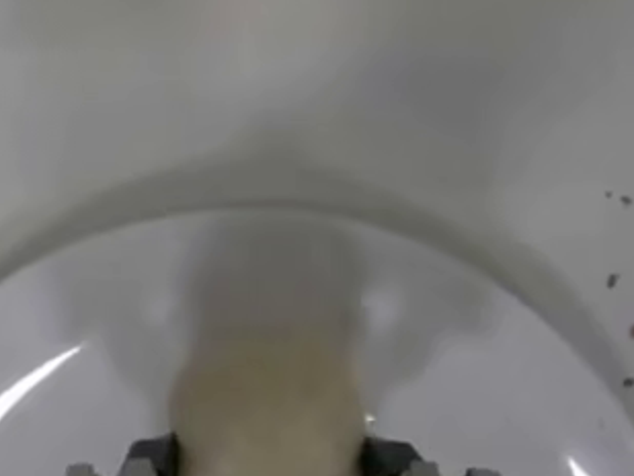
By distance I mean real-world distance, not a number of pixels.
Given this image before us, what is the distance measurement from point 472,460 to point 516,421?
0.84 inches

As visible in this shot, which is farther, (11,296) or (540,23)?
(540,23)

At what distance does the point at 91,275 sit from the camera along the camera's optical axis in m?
0.23

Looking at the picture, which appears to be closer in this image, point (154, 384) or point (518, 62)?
point (154, 384)

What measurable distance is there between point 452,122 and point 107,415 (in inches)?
6.75

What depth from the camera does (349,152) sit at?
0.880 ft

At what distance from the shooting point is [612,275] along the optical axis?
281mm

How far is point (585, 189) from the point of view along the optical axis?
282 millimetres

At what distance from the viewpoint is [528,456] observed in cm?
25.7

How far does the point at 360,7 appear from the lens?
0.898 feet

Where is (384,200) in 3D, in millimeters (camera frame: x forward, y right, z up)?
(269, 25, 14)

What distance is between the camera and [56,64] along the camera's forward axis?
0.831 ft

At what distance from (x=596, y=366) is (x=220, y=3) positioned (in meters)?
0.20

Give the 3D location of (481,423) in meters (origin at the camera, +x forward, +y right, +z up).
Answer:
(0.256, 0.060, -0.069)

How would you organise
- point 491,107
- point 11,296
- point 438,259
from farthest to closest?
1. point 491,107
2. point 438,259
3. point 11,296

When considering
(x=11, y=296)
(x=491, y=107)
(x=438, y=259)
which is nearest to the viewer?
(x=11, y=296)

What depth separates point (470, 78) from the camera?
0.913 ft

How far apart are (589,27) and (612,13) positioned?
0.01 metres

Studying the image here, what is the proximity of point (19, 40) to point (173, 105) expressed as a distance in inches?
2.48

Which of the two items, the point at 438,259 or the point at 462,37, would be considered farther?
the point at 462,37

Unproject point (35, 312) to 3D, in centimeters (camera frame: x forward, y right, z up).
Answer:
(22.2, -9.6, -2.5)

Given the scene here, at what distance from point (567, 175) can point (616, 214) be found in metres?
0.03

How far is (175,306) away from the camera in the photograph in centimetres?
23.6
